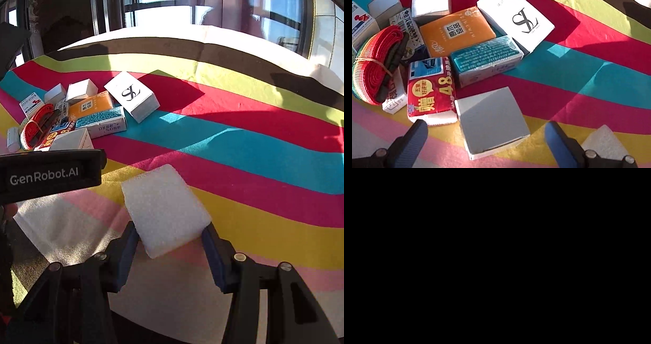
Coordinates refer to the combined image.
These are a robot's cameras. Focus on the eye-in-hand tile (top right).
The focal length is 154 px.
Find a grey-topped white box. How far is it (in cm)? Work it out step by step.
Position in the image: (491, 122)
Edges: (461, 130), (522, 114)
Size in the image = √((522 - 461)² + (130 - 114)²) = 63 px
Actual size ≈ 3.9 cm
Depth = focal length · actual size / size in the image = 154 · 3.9 / 63 = 9.5 cm
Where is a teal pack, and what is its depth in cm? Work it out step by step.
Position in the image: (486, 61)
Edges: (481, 42), (493, 75)
Size in the image = √((493 - 481)² + (75 - 42)²) = 35 px
Actual size ≈ 3.4 cm
Depth = focal length · actual size / size in the image = 154 · 3.4 / 35 = 15.0 cm
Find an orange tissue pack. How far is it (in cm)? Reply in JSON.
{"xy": [456, 34], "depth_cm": 15.0}
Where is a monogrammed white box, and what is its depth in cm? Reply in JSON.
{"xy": [517, 17], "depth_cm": 15.0}
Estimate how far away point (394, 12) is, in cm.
15.4
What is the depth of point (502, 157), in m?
0.114
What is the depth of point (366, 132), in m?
0.113
